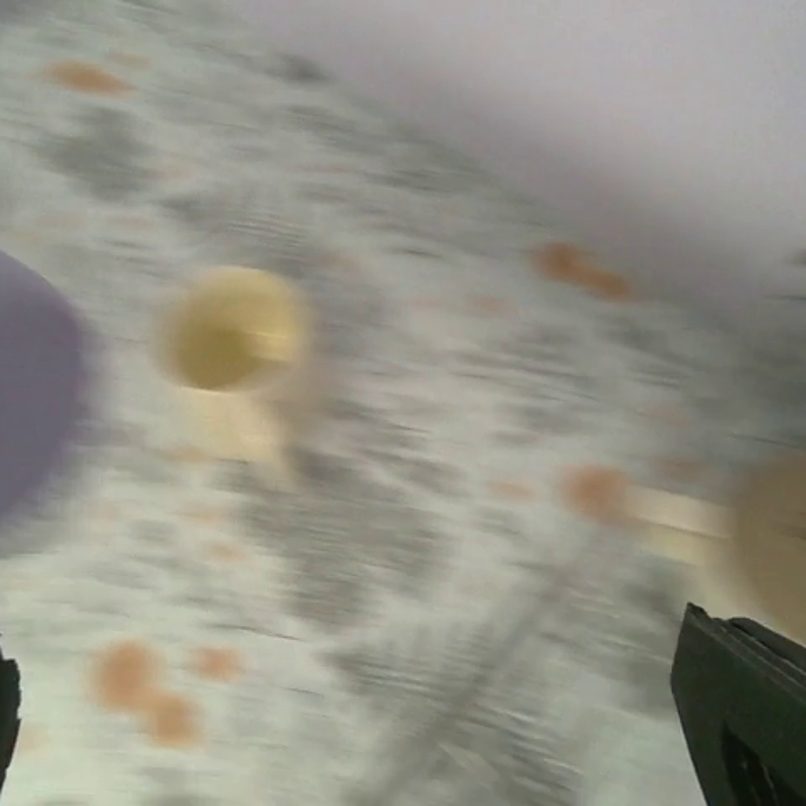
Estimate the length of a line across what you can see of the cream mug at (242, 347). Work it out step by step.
True size ≈ 12.7 cm
Edge pixels: (214, 455), (263, 271)
Size in the image = sqrt((263 - 214)^2 + (455 - 271)^2) = 190 px
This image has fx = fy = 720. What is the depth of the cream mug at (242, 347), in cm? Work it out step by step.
Depth = focal length * true size / size in the image = 720 * 12.7 / 190 = 48.1 cm
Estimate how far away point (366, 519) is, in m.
0.453
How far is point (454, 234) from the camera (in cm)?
54.8
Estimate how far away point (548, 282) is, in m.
0.519
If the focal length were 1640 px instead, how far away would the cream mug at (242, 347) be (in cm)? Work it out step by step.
Depth = focal length * true size / size in the image = 1640 * 12.7 / 190 = 109.6 cm
